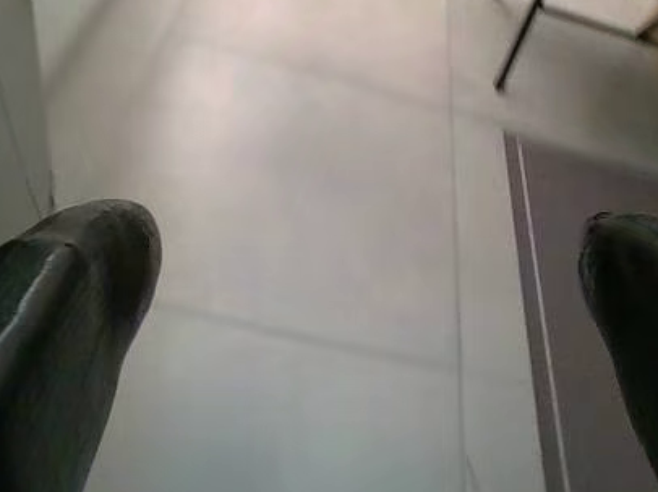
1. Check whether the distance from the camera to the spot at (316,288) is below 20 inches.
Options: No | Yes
No
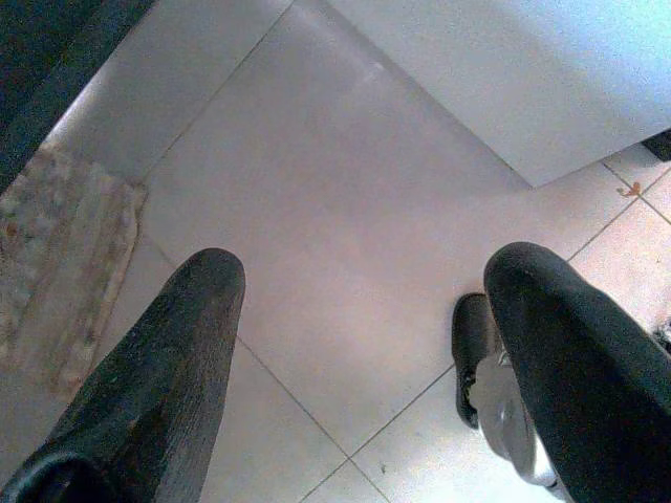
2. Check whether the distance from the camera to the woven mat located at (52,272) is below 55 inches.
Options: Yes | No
Yes
